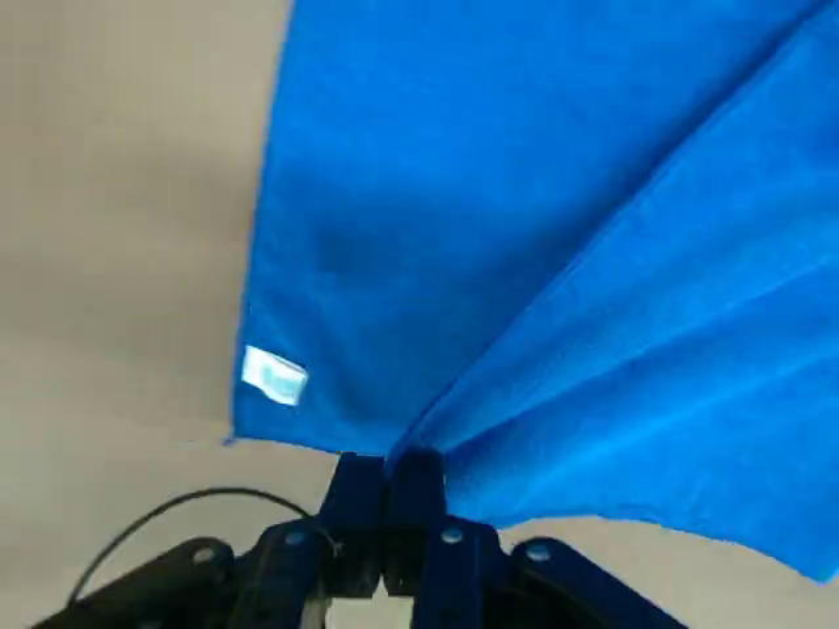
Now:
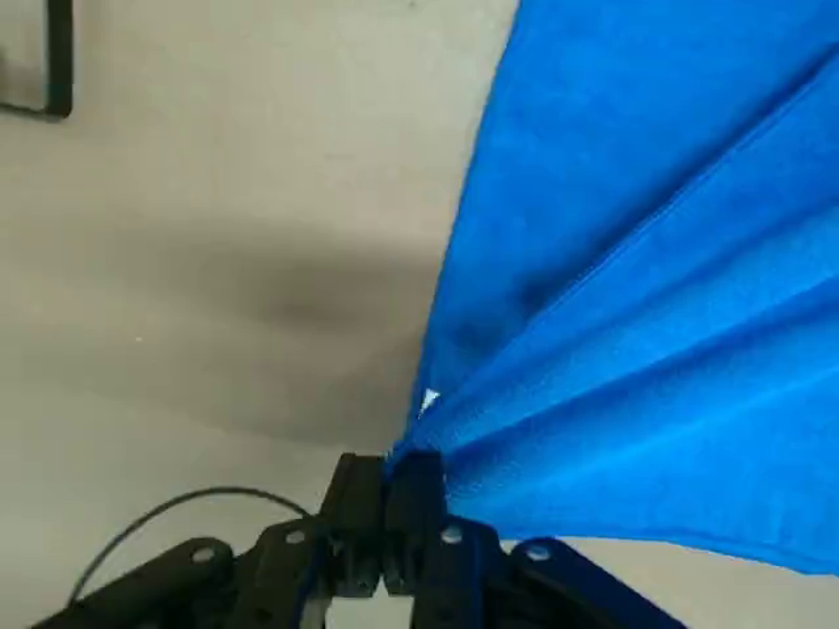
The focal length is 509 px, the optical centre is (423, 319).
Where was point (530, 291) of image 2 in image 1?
[332, 263]
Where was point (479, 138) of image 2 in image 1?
[270, 120]
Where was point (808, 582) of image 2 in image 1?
[614, 528]
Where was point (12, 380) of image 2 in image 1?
out of view
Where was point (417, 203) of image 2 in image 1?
[222, 180]
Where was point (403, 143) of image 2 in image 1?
[202, 124]
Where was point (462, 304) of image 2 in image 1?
[271, 274]
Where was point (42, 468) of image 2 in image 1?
out of view
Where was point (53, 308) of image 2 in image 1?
out of view
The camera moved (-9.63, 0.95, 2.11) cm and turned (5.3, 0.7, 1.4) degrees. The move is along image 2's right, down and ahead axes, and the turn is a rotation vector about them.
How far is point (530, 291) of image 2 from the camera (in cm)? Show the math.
Same point in image 1: (332, 263)
Lens distortion: small
Without the rotation = (332, 263) rotated by (-5.3, -0.7, -1.4) degrees = (325, 313)
Parallax in x = 325 − 530 = -205 px
Pixels from centre = 325 − 423 = -98 px
Depth = (focal length × move right − pixels from centre × move ahead) / parallax = (509 × (-9.63) − (-98) × 2.11) / (-205) = (-4901.67 − (-206.78)) / (-205) = -4694.89 / (-205) = 22.9 cm
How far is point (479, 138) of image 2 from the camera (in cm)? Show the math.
Same point in image 1: (270, 120)
Lens distortion: small
Without the rotation = (270, 120) rotated by (-5.3, -0.7, -1.4) degrees = (264, 176)
Parallax in x = 264 − 479 = -215 px
Pixels from centre = 264 − 423 = -159 px
Depth = (focal length × move right − pixels from centre × move ahead) / parallax = (509 × (-9.63) − (-159) × 2.11) / (-215) = (-4901.67 − (-335.49)) / (-215) = -4566.18 / (-215) = 21.2 cm
